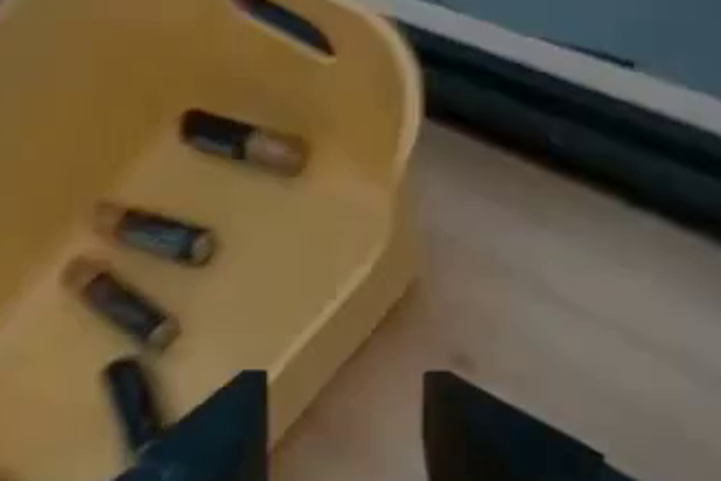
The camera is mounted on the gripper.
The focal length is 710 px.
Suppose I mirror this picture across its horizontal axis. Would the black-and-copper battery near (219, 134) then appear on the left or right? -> Left
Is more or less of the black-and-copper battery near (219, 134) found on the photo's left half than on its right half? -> More
